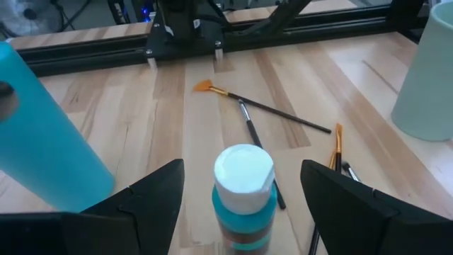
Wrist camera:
- How much does the wrist need to advance for the fingertips to be even with the teal bottle at (x=49, y=159)? Use a full sentence.
- Moving straight along its axis, the tool tip reaches the level of the teal bottle at (x=49, y=159) after 3.6 centimetres.
- Compute the distance from the fingertips to the white cap at (x=244, y=176). Use a full sentence.
- Measured from the fingertips, the white cap at (x=244, y=176) is 1.1 centimetres away.
- Give the lateral move that would center the gripper on the teal bottle at (x=49, y=159). Use a full sentence.
- The off-center distance of the teal bottle at (x=49, y=159) from the gripper centerline is 12.7 centimetres to the left.
